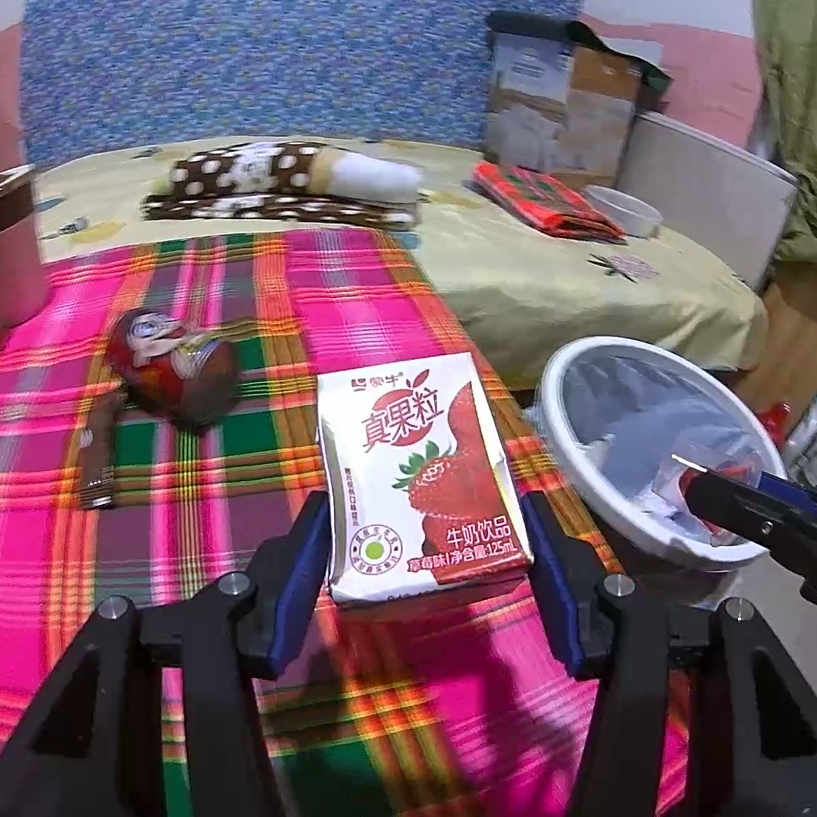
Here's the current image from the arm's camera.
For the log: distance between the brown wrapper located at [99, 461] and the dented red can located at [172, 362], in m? My estimate is 0.071 m.
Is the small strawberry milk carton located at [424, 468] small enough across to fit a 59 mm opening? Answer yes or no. yes
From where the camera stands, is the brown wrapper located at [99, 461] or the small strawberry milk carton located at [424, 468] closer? The closer one is the small strawberry milk carton.
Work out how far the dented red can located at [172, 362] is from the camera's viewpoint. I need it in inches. Around 8.1 in.
